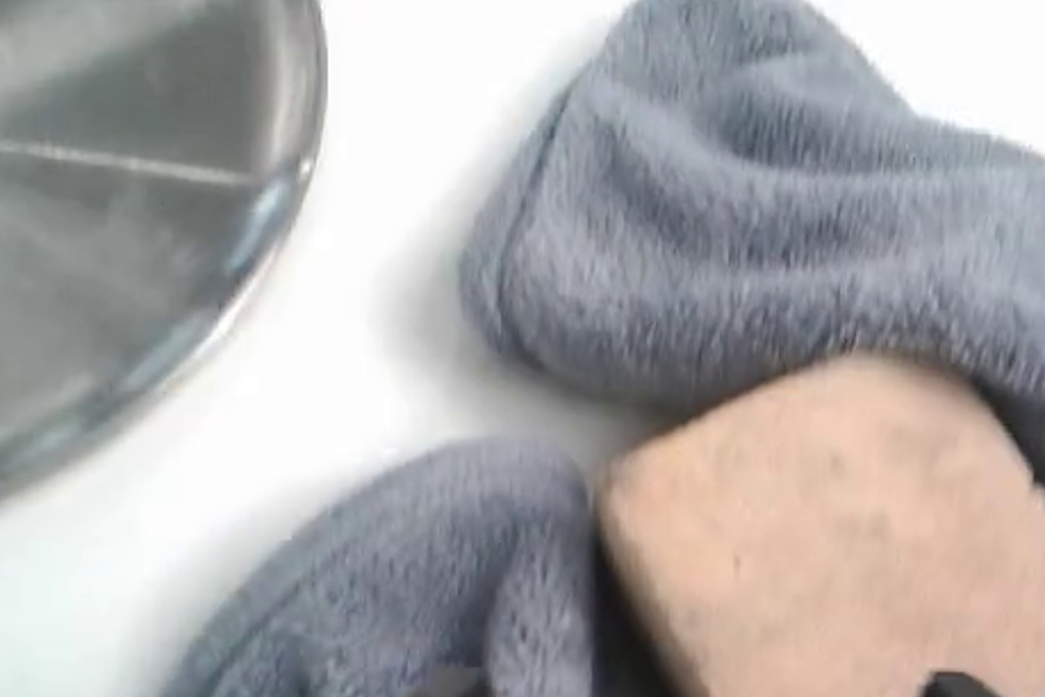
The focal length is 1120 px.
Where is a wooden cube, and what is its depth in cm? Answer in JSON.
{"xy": [852, 575], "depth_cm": 21.3}
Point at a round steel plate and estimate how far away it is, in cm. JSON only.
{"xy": [101, 201], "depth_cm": 30.6}
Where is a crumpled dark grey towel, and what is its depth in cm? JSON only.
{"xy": [923, 222], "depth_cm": 24.1}
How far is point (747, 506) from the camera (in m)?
0.216
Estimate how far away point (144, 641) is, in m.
0.274
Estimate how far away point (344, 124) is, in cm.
32.4
